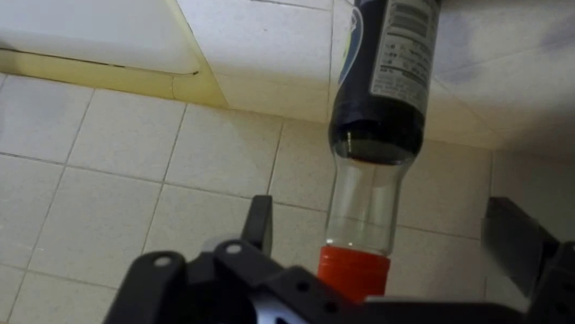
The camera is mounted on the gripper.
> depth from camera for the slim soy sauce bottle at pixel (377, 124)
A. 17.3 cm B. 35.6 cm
A.
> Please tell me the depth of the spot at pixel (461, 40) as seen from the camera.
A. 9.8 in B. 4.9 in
A.
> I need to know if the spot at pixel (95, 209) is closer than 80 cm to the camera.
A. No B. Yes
B.
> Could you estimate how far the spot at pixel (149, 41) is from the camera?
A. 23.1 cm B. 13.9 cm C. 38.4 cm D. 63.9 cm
C.
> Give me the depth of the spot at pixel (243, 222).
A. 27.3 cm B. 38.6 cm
B.
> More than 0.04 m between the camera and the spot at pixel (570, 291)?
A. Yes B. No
A.
